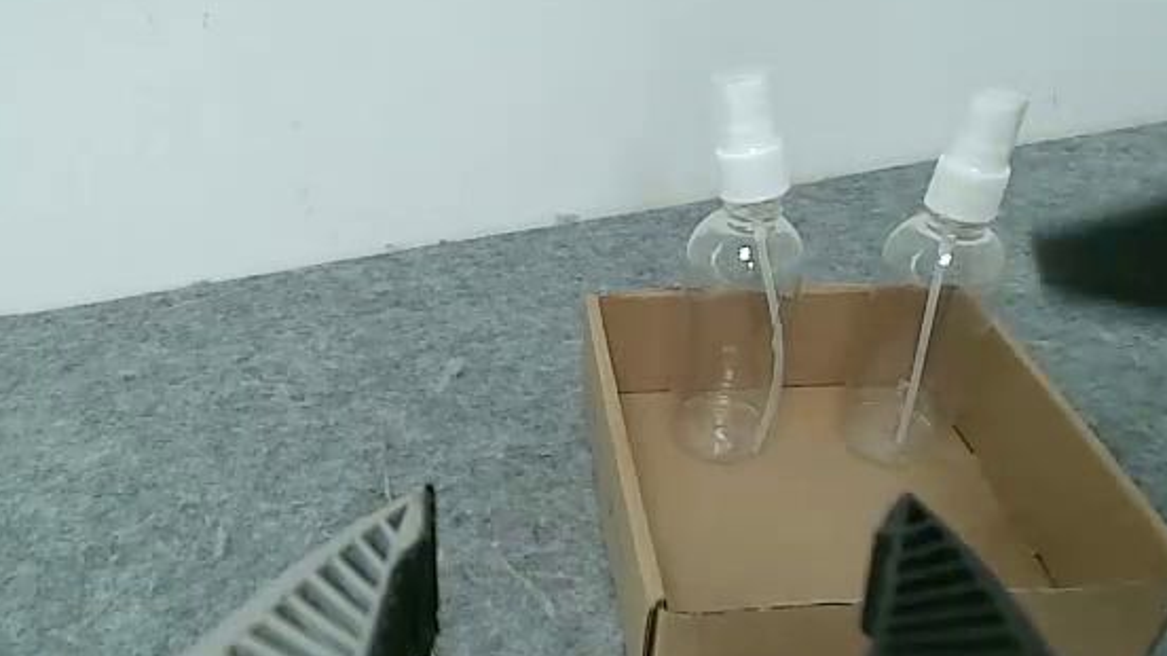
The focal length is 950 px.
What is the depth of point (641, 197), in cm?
54.8
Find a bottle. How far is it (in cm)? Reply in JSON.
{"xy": [943, 261], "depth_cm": 34.0}
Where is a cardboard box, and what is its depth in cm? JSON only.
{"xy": [741, 561], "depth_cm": 33.5}
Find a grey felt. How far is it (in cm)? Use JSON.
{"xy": [91, 477], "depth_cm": 37.1}
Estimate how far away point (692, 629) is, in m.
0.26
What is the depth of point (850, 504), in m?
0.36
